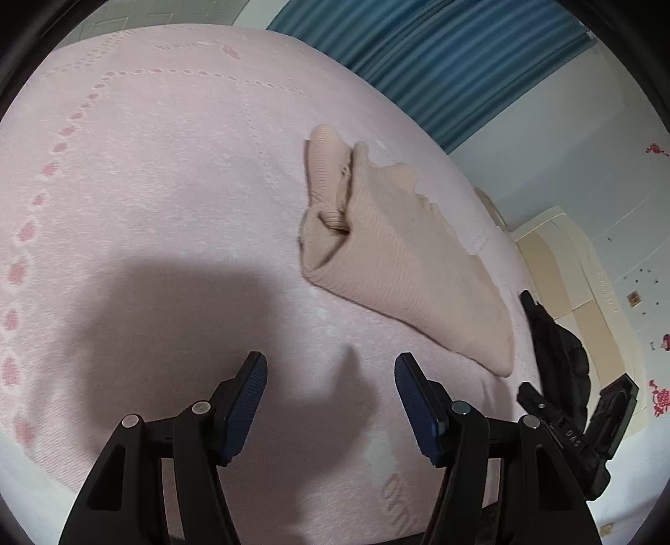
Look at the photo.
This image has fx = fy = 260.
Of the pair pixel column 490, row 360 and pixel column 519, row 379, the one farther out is pixel column 519, row 379.
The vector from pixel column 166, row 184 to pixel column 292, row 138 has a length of 0.17 meters.
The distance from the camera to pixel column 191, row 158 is 0.15 meters.
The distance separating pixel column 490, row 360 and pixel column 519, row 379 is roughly 0.21 meters.
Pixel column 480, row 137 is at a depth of 1.69 meters.
